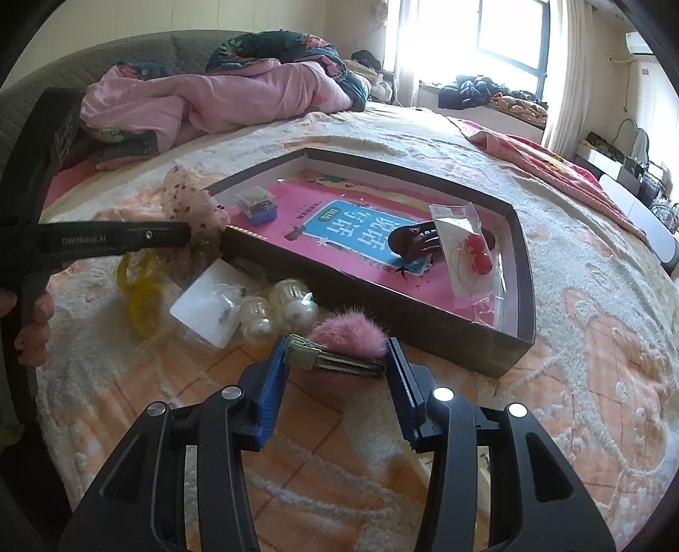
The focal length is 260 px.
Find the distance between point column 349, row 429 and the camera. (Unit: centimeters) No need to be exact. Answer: approximately 11 centimeters
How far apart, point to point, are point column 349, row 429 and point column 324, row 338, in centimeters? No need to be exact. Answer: approximately 5 centimeters
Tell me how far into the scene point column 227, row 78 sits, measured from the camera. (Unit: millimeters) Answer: approximately 551 millimeters
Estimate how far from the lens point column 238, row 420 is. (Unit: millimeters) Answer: approximately 65 millimeters
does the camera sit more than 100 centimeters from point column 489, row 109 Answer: yes
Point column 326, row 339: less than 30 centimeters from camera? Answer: yes
